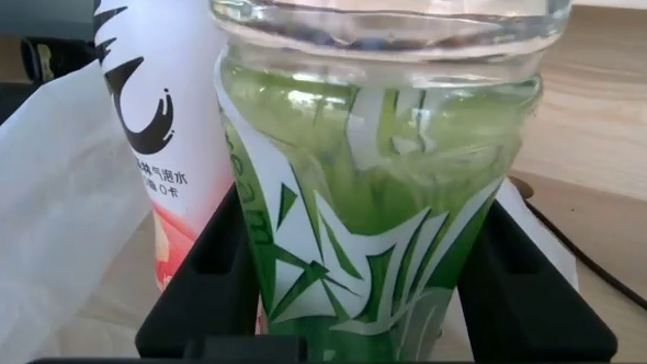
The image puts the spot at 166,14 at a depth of 99 mm.
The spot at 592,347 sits 62 mm from the camera.
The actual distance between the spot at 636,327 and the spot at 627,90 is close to 198 mm.
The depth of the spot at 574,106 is 318 mm.
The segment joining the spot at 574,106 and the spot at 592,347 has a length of 326 mm.
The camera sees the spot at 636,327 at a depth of 210 mm.
